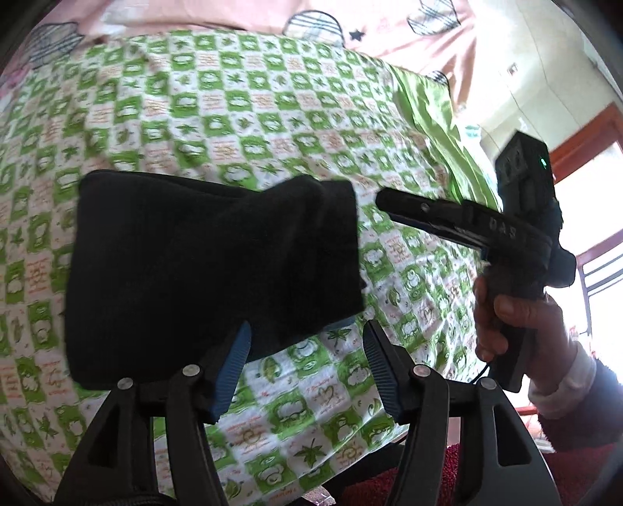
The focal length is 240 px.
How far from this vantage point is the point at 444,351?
0.881 ft

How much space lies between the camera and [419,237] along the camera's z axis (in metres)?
0.323

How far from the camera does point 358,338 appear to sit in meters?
0.242

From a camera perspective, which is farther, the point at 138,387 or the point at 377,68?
the point at 377,68

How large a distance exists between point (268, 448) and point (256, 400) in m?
0.050

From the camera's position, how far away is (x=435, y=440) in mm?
43

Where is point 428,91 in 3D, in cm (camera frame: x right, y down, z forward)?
(35.9, -50.2, 50.7)

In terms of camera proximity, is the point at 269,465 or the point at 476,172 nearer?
the point at 269,465

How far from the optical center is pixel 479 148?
1168mm

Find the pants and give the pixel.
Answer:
[210,265]

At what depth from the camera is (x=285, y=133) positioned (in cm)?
30.7

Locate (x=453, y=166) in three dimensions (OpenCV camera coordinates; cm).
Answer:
(35.6, -23.2, 46.7)

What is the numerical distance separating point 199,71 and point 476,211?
38.8 cm

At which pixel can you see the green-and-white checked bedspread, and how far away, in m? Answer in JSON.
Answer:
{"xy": [241, 117], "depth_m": 0.281}

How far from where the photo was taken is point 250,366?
0.191m

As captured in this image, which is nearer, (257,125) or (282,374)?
(282,374)

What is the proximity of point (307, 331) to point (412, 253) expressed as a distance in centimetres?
19.6

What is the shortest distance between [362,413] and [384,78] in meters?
0.652

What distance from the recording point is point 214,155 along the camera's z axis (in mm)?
241
